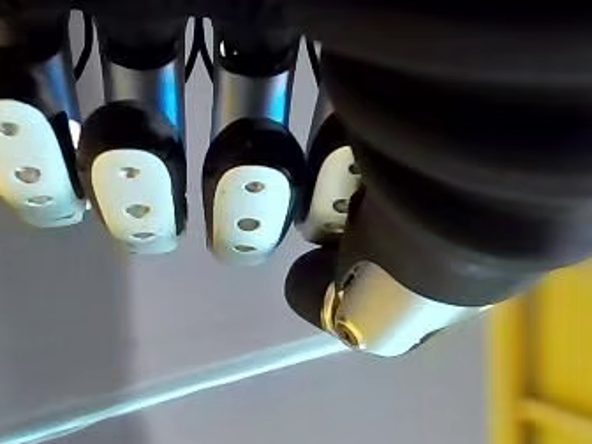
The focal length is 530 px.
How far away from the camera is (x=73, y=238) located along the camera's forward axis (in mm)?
741

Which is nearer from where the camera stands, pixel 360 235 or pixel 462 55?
pixel 462 55

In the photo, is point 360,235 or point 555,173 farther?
point 360,235

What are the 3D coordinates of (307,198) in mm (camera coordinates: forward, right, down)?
(111, 2, -5)

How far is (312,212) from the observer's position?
0.366ft

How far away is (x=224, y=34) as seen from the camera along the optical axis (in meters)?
0.11

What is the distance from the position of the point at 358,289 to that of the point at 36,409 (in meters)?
0.78

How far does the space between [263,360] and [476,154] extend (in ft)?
2.83

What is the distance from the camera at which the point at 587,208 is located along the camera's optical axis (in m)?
0.07

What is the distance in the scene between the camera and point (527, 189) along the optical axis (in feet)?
0.21

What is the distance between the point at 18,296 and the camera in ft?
2.33

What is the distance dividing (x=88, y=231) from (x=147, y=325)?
0.547ft

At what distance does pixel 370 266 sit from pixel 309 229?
0.070 feet

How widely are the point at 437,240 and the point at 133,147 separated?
0.06 m

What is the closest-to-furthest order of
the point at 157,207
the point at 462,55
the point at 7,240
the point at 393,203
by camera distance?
1. the point at 462,55
2. the point at 393,203
3. the point at 157,207
4. the point at 7,240

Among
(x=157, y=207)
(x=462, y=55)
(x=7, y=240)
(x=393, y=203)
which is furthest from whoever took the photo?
(x=7, y=240)

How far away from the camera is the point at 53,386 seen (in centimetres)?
73.6

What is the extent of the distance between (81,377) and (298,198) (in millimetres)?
755

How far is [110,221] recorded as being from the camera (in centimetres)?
11.1

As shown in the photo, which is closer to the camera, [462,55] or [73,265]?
[462,55]

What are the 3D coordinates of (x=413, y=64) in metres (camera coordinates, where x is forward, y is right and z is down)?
(0.062, 0.013, -0.017)

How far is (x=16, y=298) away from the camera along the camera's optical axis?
0.71 metres

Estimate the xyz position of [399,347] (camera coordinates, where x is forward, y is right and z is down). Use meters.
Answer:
(0.107, 0.021, 0.026)
